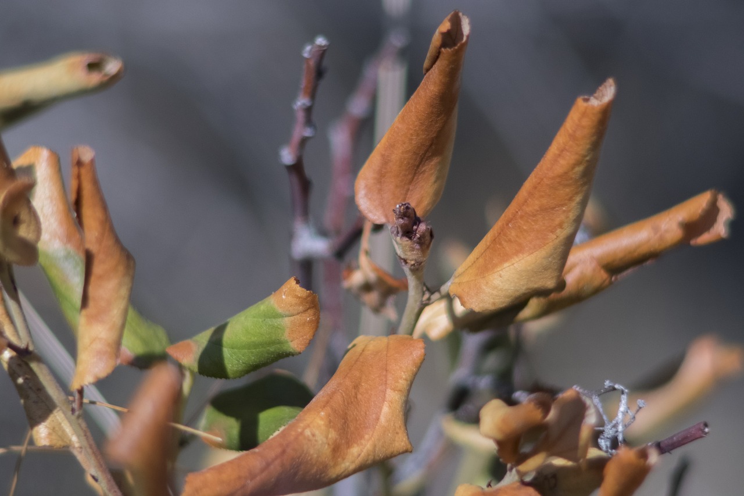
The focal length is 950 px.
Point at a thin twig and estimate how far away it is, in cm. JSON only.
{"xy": [297, 163], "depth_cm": 15.6}
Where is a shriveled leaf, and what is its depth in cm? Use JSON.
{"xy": [331, 427], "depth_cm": 10.8}
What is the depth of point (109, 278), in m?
0.117
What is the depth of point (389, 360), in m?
0.117
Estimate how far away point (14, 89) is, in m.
0.128
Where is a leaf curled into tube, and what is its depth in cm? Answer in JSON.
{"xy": [97, 276], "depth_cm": 11.6}
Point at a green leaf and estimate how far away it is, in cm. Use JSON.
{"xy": [72, 259], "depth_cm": 12.5}
